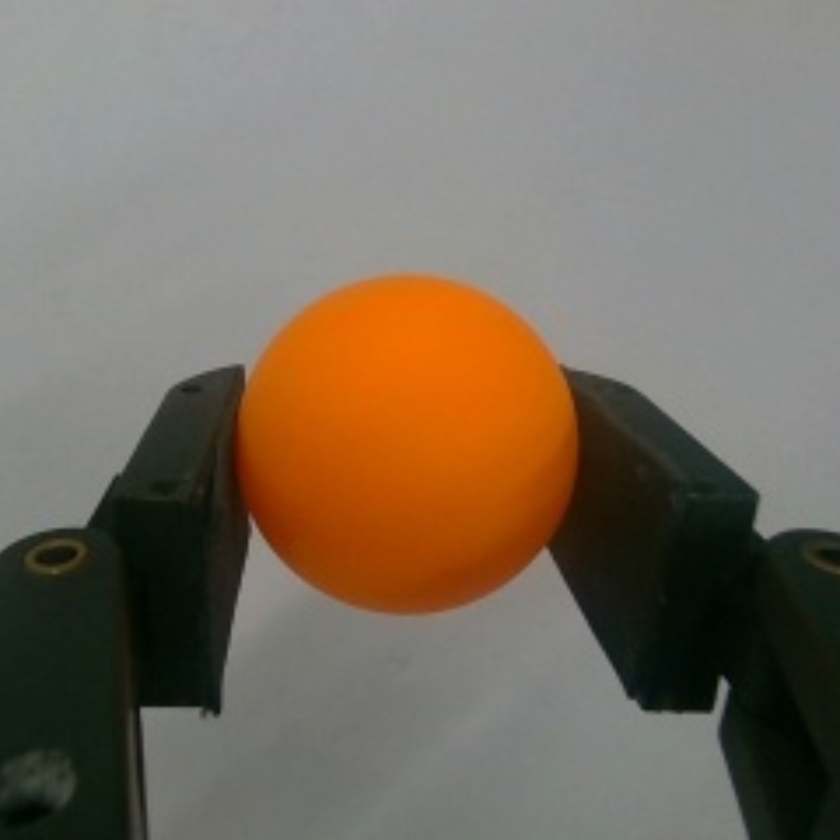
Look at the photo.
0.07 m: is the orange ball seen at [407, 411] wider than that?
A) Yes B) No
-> B)
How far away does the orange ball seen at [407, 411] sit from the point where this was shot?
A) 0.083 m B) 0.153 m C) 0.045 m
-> A)
